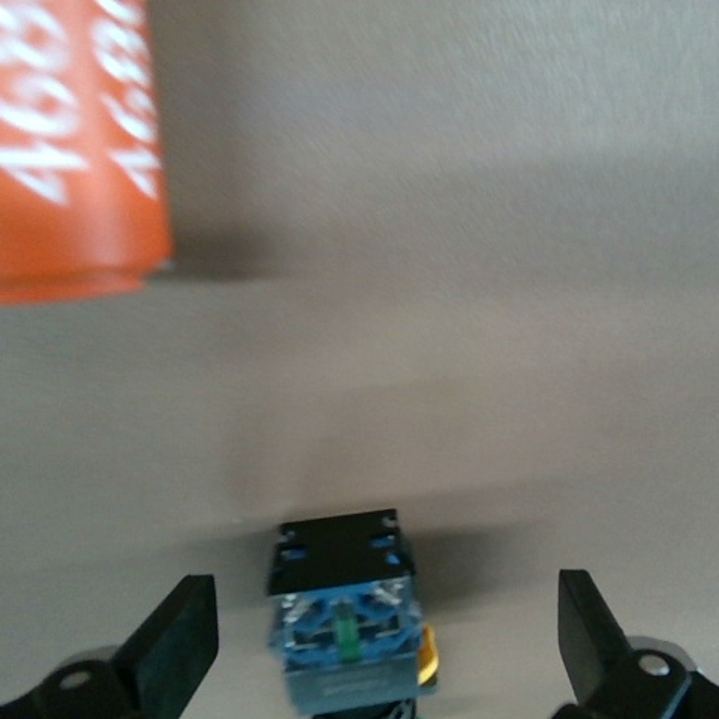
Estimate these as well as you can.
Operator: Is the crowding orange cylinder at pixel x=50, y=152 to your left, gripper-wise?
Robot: yes
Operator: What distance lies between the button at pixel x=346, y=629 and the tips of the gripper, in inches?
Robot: I'd put it at 1.0 inches.
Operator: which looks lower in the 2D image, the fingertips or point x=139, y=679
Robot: In the 2D image, point x=139, y=679 appears lower than the fingertips.
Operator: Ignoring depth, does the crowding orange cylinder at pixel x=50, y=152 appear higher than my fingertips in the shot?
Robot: Yes.
